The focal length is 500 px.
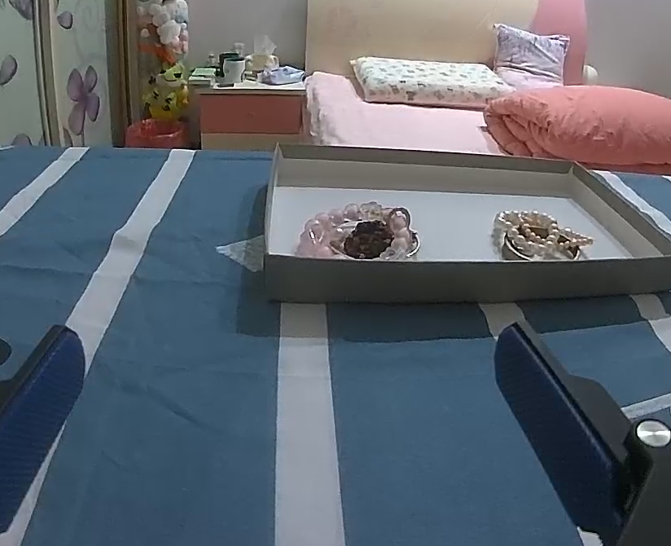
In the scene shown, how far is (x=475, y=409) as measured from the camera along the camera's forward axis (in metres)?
0.251

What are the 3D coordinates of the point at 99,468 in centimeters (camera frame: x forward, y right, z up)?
(19.6, -10.2, -9.2)

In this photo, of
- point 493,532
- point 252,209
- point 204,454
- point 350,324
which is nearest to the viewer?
point 493,532

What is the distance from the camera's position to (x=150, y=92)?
2.050 meters

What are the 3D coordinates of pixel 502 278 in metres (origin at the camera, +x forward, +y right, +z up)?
(0.316, 0.109, -0.006)

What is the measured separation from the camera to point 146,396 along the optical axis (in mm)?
237

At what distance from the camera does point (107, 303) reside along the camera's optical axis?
294 millimetres

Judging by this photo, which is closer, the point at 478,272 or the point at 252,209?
the point at 478,272

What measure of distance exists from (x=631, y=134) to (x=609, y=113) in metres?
0.091

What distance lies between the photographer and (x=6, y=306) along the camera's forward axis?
0.274 meters

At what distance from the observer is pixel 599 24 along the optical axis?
2.240 m

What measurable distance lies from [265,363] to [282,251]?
117 millimetres

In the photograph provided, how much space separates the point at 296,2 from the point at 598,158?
1.548 m

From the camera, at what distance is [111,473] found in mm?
195

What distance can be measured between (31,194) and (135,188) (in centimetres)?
10.5

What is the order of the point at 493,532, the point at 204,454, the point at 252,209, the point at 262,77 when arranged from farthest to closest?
the point at 262,77 → the point at 252,209 → the point at 204,454 → the point at 493,532

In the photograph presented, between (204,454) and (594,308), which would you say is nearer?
(204,454)

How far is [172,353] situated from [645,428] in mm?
243

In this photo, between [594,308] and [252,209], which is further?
[252,209]

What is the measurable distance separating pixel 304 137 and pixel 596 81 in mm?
1673

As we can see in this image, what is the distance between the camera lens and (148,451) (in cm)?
21.0

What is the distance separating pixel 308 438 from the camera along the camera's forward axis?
229 mm

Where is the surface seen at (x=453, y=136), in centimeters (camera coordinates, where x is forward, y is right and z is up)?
(162.7, 40.6, 45.2)
